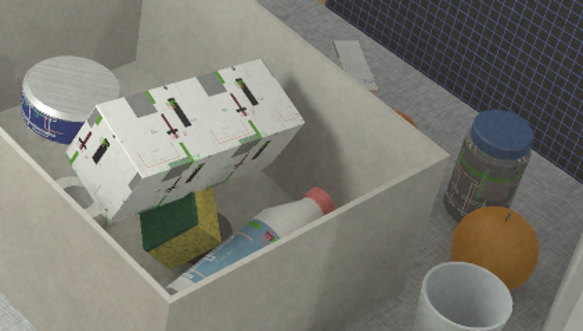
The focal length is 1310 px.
Please report the distance between the lens and the box at [182, 139]. Roughly is fine. Don't use digits. one hundred six centimetres
Let me know whether the jar at [489, 164] is farther from the camera than 200 centimetres. Answer yes or no. no
How far does the point at [46, 100] lie from the point of view of this shot? Roughly is fine. Don't use digits. one hundred nine centimetres
Distance from camera to the point at [550, 97] minus distance to the point at [418, 150]: what is it? Roughly is fine. Don't use digits. fifty centimetres
How far is the point at [46, 100] from the box at [182, 139]? Roughly is fine. Don't use digits. twelve centimetres
distance from camera to the point at [237, 92]? Roughly is fine. Don't use digits. one hundred thirteen centimetres
So how far is the point at [237, 92] from the jar at [489, 164]? Roughly is fine. Don't use digits. twenty-six centimetres
Estimate how far from the lens the point at [280, 305] is. Roughly is fine. Don't use digits. one hundred three centimetres
